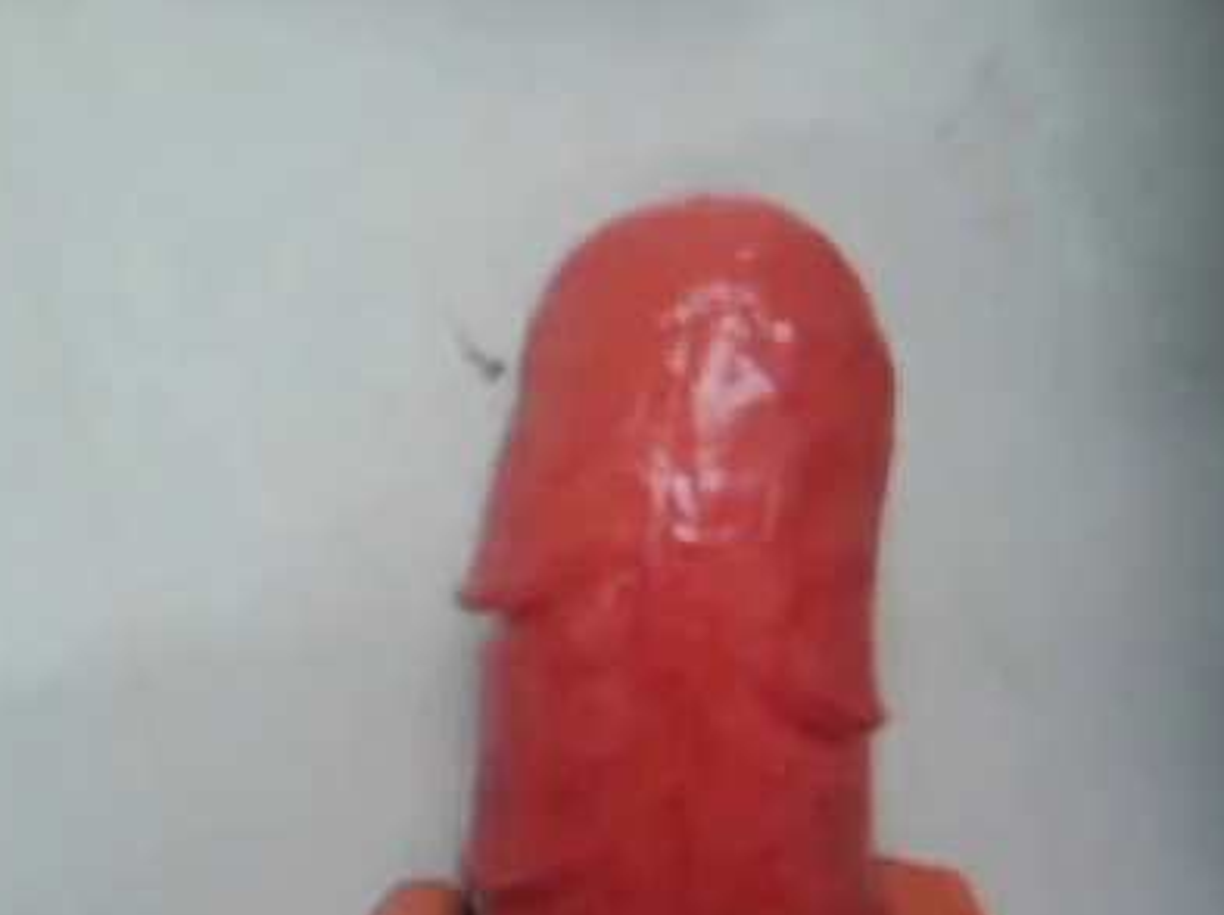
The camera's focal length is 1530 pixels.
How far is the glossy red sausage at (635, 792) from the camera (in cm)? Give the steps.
True size ≈ 2.6 cm
Edge pixels: (477, 790), (866, 797)
Size in the image = √((866 − 477)² + (797 − 790)²) = 389 px
Depth = focal length × true size / size in the image = 1530 × 2.6 / 389 = 10.2 cm
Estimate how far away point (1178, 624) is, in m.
0.131
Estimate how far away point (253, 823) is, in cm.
12.4
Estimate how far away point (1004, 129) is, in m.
0.120
